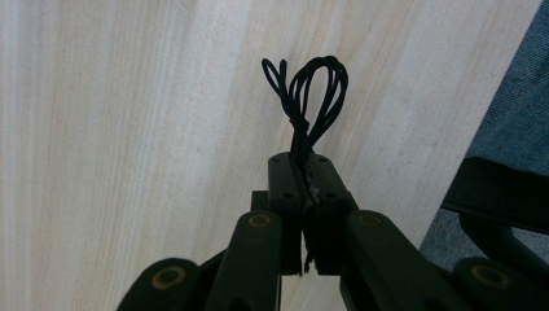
Which of pixel 249,14 or pixel 78,277 is the shorter distance from the camera? pixel 249,14
Camera-to-pixel 249,134 range, in mm? 130
does pixel 66,108 exceed 50 millimetres in distance from the camera
Yes or no? yes
From where this photo was taken, how far away is pixel 422,170, in mm? 130
From the camera, how far is pixel 170,172, in mm? 137
what is distance of pixel 167,31 to the camera
Use mm. 120
